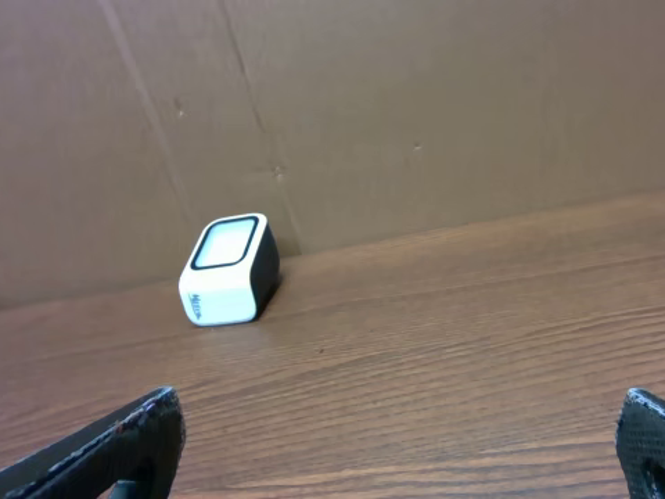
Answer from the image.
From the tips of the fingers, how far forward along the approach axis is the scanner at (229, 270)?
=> Around 0.373 metres.
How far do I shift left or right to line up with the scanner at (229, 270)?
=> 0.191 metres to the left.
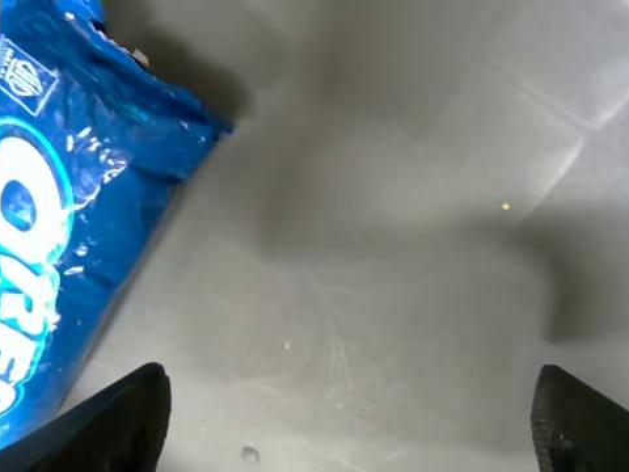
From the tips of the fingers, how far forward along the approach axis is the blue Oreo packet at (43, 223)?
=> Around 0.026 metres.
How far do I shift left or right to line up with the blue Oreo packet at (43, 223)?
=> 0.076 metres to the left.
